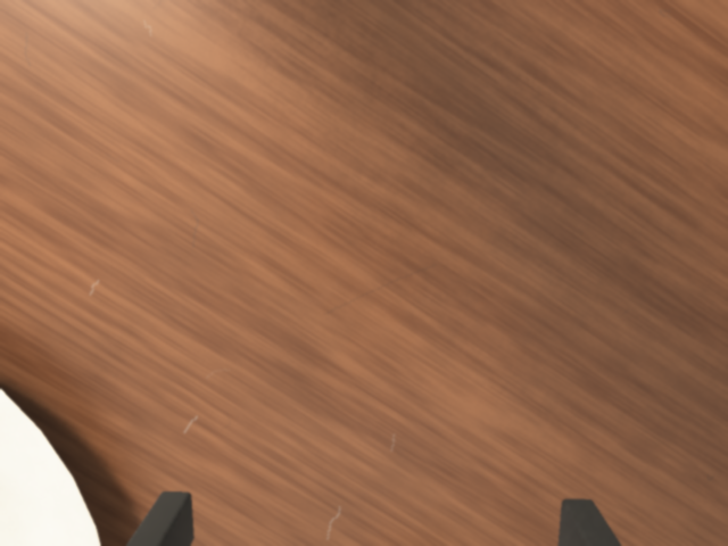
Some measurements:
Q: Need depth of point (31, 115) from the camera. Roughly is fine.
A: Roughly 222 mm from the viewpoint.
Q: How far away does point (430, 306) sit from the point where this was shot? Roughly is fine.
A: Somewhere near 234 mm.
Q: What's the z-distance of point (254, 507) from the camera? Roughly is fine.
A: It's about 247 mm away.
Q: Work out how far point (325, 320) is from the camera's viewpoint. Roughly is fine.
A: 235 mm.
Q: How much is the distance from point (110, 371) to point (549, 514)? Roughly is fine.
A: Around 208 mm.
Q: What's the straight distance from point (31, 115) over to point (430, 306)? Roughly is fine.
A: Close to 184 mm.
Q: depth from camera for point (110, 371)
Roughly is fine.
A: 238 mm from the camera.
